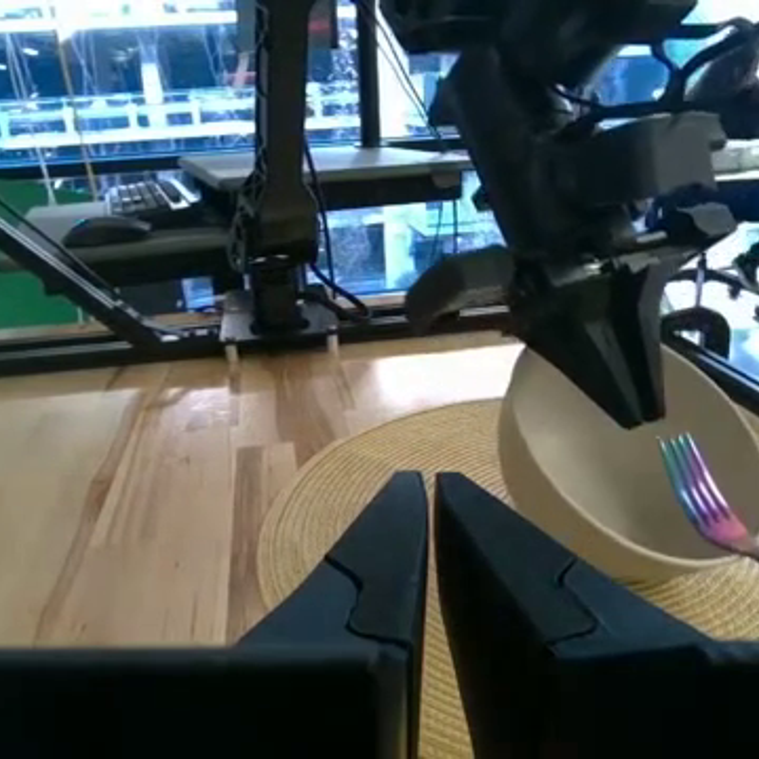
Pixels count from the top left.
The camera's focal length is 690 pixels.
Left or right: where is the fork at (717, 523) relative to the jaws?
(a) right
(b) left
a
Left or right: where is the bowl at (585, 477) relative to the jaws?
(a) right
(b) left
a
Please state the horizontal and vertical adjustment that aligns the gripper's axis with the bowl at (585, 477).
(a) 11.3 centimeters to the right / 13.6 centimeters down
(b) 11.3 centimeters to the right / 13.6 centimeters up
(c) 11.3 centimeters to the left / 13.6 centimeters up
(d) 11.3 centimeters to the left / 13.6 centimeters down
a
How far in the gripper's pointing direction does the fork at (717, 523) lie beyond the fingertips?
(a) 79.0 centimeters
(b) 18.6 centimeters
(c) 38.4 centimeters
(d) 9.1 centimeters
b
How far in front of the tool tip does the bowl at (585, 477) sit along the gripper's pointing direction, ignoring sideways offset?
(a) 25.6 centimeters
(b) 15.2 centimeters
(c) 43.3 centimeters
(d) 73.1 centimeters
a
